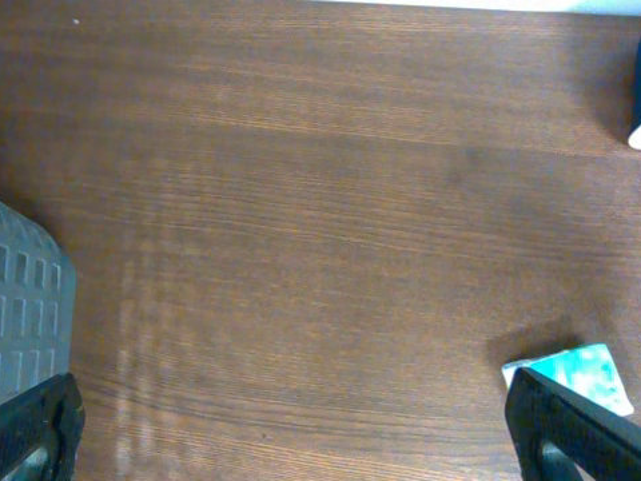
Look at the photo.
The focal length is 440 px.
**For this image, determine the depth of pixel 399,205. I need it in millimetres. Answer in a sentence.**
The estimated depth of pixel 399,205 from the camera is 401 millimetres.

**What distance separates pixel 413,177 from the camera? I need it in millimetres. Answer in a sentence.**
In camera coordinates, pixel 413,177 has a depth of 406 millimetres.

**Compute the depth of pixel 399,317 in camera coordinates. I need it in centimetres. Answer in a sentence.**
The camera is separated from pixel 399,317 by 37.9 centimetres.

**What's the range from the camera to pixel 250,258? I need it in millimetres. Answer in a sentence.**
The range from the camera to pixel 250,258 is 394 millimetres.

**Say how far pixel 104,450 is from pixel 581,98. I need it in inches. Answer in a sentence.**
The Euclidean distance from pixel 104,450 to pixel 581,98 measures 21.1 inches.

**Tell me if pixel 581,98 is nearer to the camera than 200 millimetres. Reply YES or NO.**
NO.

